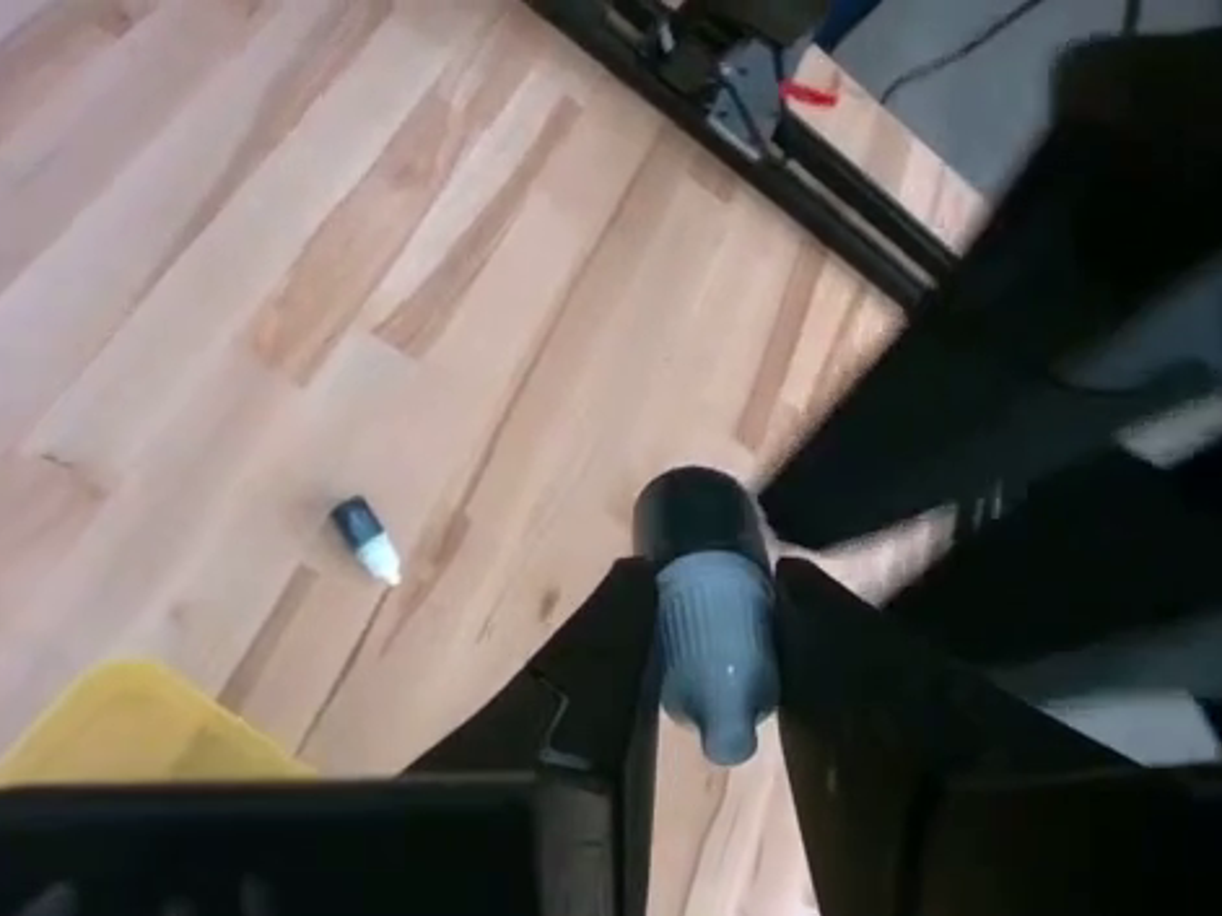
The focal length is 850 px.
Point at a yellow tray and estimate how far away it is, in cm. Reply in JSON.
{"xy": [131, 727], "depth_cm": 36.8}
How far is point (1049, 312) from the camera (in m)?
0.099
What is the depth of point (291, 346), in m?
0.447
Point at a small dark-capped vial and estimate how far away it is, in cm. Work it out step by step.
Pixel: (356, 522)
Edges: (343, 501), (397, 583)
Apparent size = √((397 − 343)² + (583 − 501)²) = 98 px
Actual size ≈ 5.0 cm
Depth = focal length × actual size ÷ apparent size = 850 × 5.0 ÷ 98 = 43.4 cm
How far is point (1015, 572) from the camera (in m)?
0.119
